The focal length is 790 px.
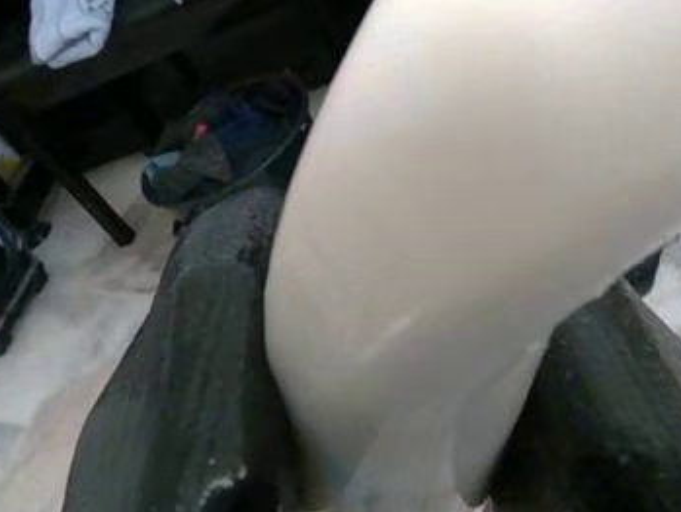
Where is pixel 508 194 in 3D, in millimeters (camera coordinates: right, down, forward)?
(15, -5, 71)

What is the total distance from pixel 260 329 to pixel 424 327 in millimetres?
16

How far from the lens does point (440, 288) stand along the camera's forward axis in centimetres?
7.7

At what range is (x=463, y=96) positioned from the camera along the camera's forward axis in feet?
0.235

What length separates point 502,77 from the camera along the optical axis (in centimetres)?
6.9

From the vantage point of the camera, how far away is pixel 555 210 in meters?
0.070

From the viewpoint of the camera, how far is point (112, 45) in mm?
1187

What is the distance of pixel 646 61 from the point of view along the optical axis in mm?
64

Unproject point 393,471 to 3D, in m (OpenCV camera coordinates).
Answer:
(0.004, 0.018, 0.068)

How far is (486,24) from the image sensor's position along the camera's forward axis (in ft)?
0.231

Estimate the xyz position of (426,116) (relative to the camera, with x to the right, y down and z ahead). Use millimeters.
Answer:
(8, -13, 75)

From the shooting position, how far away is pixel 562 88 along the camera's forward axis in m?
0.066

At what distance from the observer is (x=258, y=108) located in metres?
1.174

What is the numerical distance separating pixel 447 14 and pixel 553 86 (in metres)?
0.013
